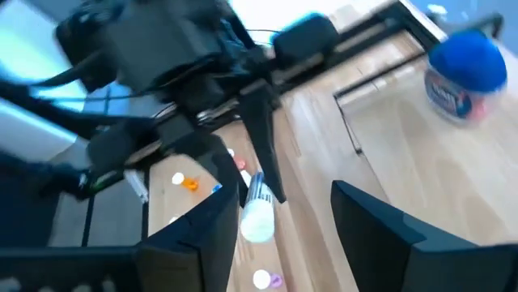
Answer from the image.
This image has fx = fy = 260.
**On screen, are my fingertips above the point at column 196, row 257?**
Yes.

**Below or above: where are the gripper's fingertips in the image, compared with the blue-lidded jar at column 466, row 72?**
In the image, the gripper's fingertips are below the blue-lidded jar at column 466, row 72.

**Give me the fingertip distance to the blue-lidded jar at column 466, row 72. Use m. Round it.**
The blue-lidded jar at column 466, row 72 is 0.22 m away.

